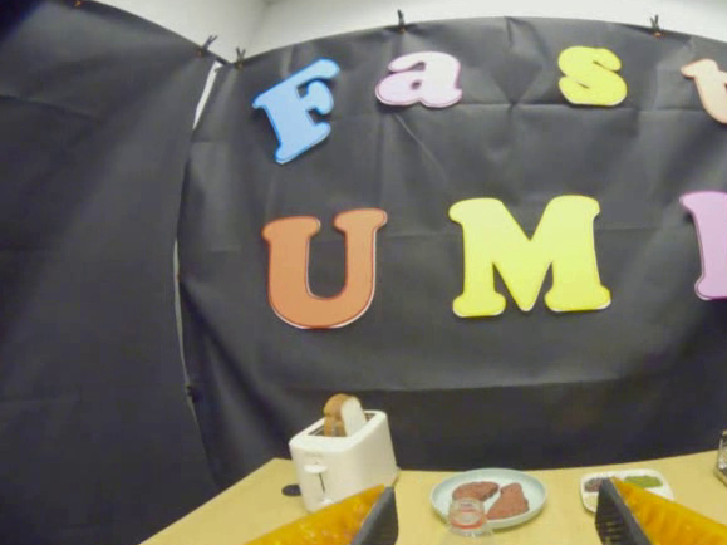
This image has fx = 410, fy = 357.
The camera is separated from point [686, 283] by 28 inches.
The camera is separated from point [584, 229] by 32 inches.
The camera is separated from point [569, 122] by 34 inches.
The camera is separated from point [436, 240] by 36 inches.
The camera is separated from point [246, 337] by 39 inches.
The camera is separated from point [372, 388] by 34 inches.
